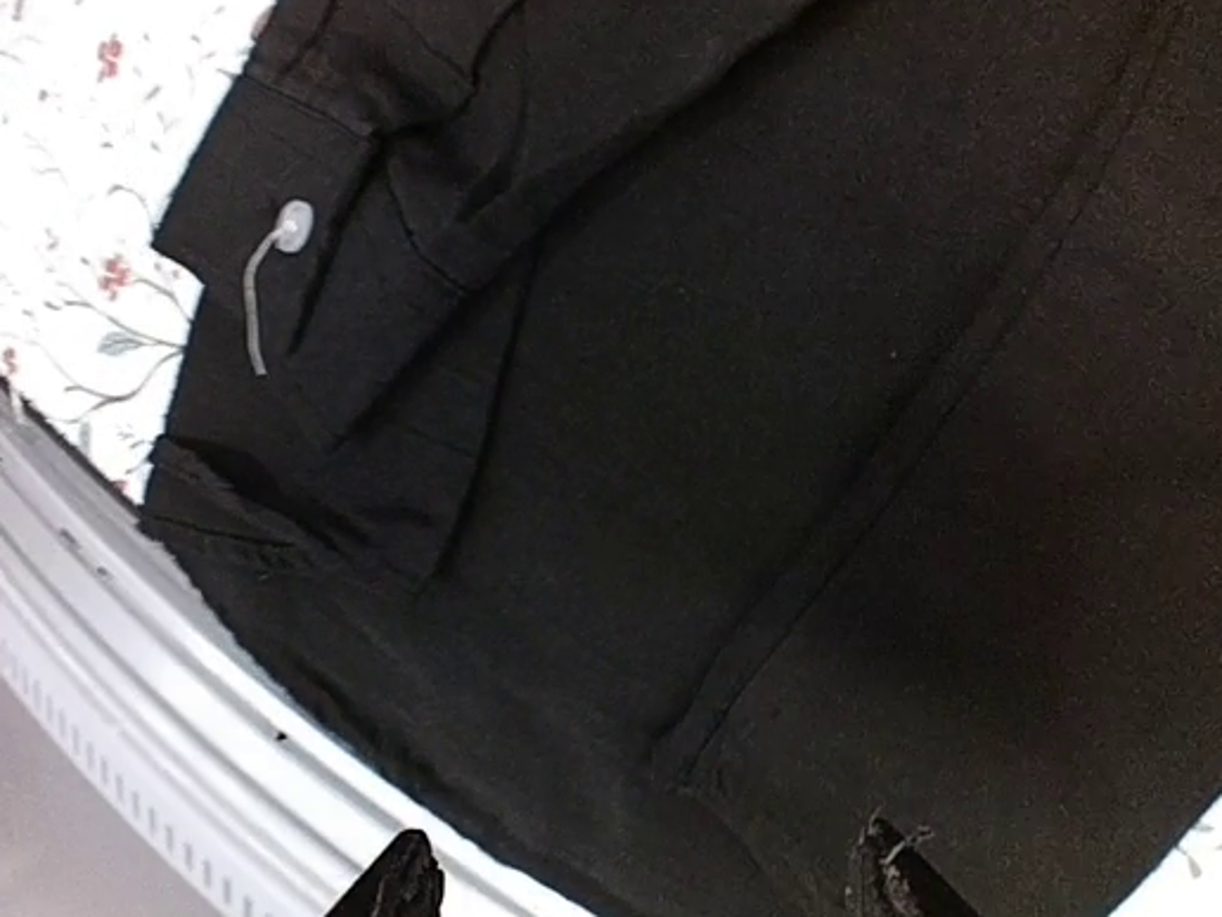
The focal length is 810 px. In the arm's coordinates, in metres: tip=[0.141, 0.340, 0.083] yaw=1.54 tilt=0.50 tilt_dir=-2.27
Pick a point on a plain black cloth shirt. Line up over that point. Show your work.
Plain black cloth shirt: pixel (813, 404)
Spot straight below the gripper: (763, 688)
Gap right in the image ≈ 0.008 m
Gap up in the image ≈ 0.054 m
Image right, in the arm's axes = (cos(yaw), sin(yaw)) = (cos(1.54), sin(1.54)) = (0.031, 1.000)
Image up, in the arm's axes = (-sin(yaw), cos(yaw)) = (-1.000, 0.031)
Move = gap right × image right + gap up × image up = 0.008 × (0.031, 1.000) + 0.054 × (-1.000, 0.031) = (-0.054, 0.010) m
New position = tip + move = (0.141, 0.340) + (-0.054, 0.010) = (0.087, 0.350) m
Distance to move = √((-0.054)² + 0.010²) = 0.055 m
Lined up already (within 0.02 m)? 0.055 ≥ 0.02, so no
